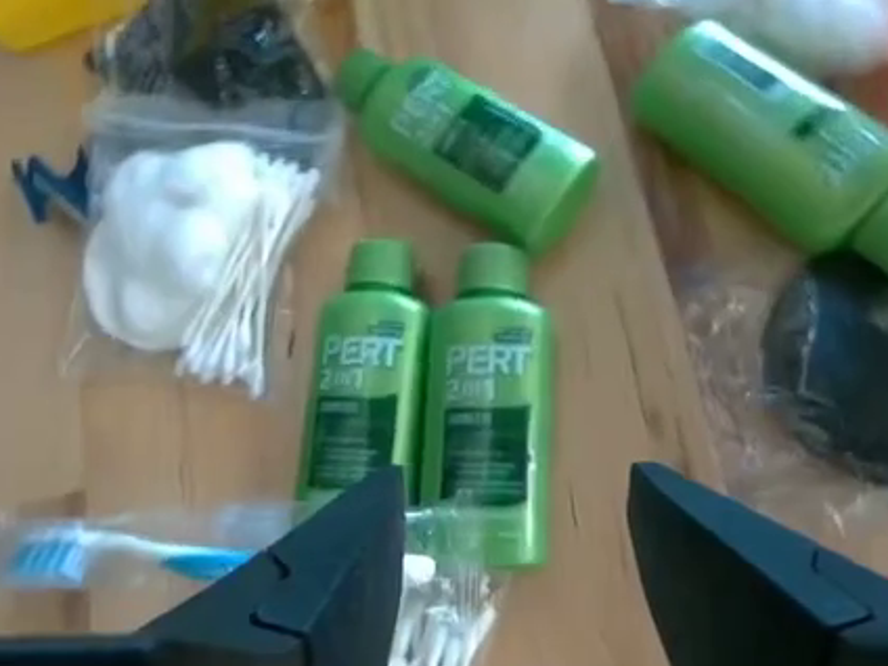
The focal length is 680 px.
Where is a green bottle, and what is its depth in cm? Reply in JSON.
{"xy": [503, 168], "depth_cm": 21.3}
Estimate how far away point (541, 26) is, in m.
0.247
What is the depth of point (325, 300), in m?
0.236
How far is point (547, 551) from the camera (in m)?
0.204
